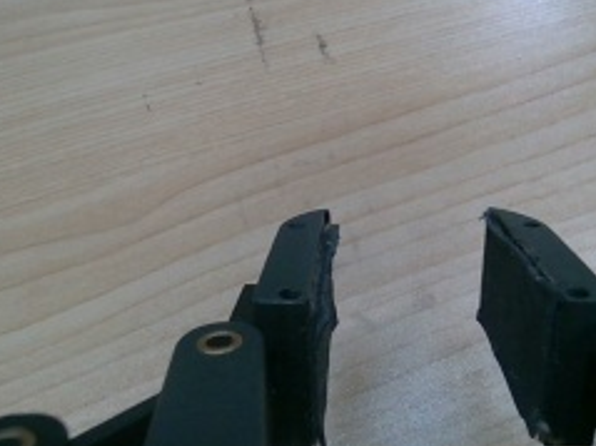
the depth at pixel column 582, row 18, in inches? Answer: 7.1
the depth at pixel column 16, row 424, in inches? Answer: 2.4
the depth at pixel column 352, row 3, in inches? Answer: 7.9
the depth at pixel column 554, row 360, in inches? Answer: 2.8
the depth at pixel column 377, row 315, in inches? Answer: 5.4
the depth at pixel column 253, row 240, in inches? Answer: 6.1
